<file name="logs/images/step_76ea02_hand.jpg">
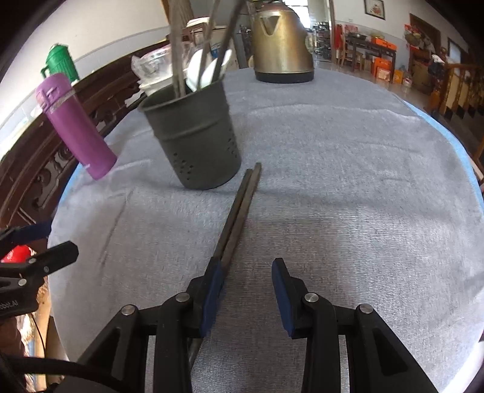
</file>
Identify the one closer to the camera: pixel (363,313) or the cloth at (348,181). Pixel (363,313)
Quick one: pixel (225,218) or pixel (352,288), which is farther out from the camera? Pixel (225,218)
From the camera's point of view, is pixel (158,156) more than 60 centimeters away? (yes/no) No
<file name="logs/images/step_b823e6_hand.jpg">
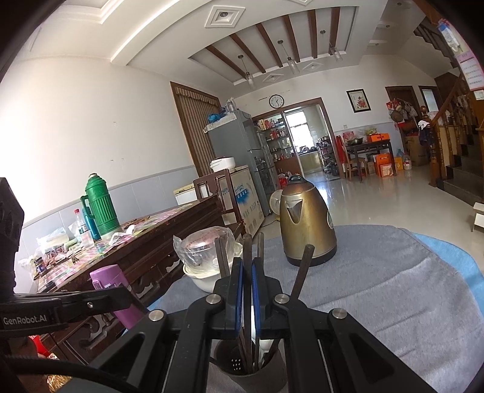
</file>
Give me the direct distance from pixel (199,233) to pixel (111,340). 43.4 centimeters
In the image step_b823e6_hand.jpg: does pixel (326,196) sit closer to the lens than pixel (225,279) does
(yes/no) No
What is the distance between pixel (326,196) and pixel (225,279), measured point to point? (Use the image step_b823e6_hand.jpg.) 333.3 centimeters
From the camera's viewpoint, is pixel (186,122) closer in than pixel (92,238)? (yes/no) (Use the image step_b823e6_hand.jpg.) No
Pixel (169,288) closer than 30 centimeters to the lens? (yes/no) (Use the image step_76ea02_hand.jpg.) Yes
